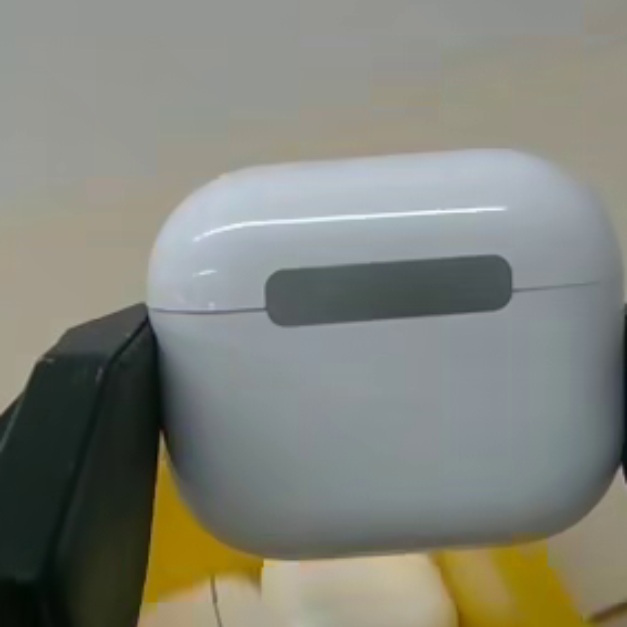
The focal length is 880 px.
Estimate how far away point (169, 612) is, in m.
0.24
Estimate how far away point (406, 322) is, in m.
0.09
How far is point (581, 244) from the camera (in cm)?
8.6
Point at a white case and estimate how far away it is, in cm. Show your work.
Pixel: (386, 346)
Opposite edges: (161, 371), (620, 337)
Apparent size = sqrt((620 - 161)^2 + (371 - 337)^2) = 460 px
Physical size: about 4.7 cm
Depth = focal length * physical size / apparent size = 880 * 4.7 / 460 = 9.0 cm
